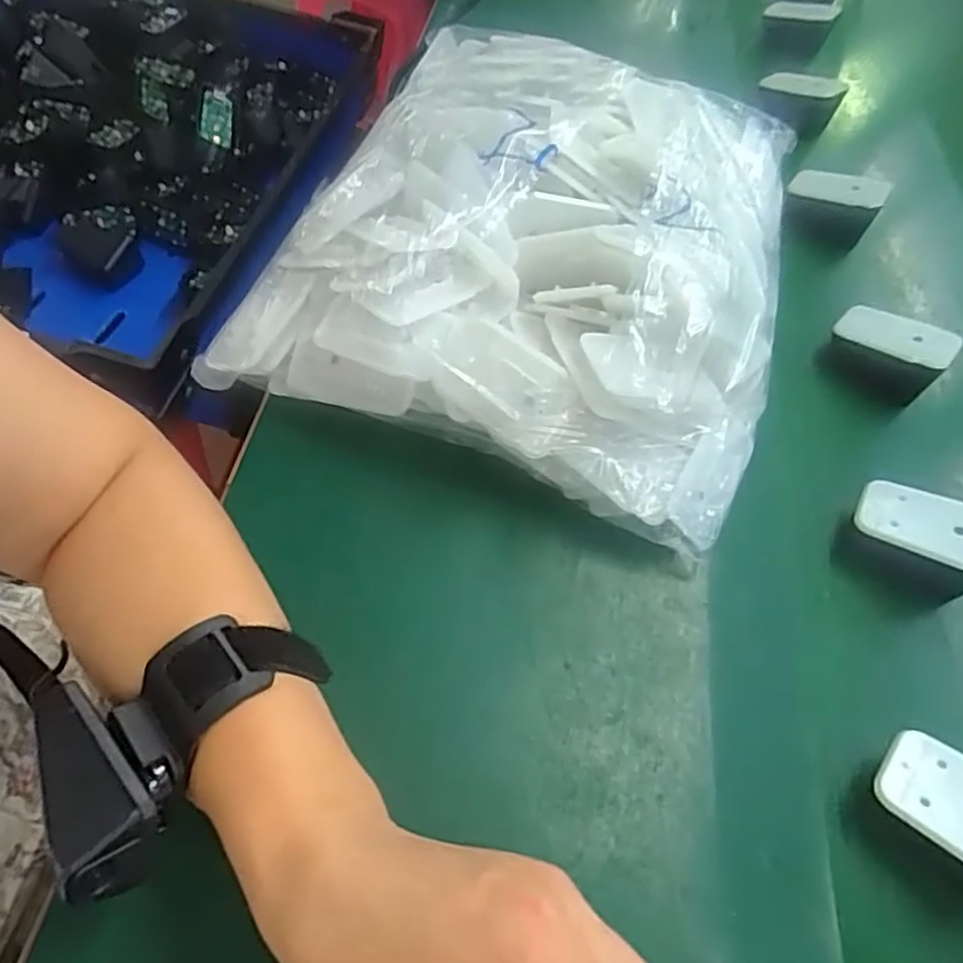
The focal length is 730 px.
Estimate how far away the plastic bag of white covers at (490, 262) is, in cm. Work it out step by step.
Opposite edges: (253, 287), (750, 461)
Actual size: about 31.2 cm
Apparent size = sqrt((750 - 253)^2 + (461 - 287)^2) = 527 px
Depth = focal length * actual size / apparent size = 730 * 31.2 / 527 = 43.2 cm
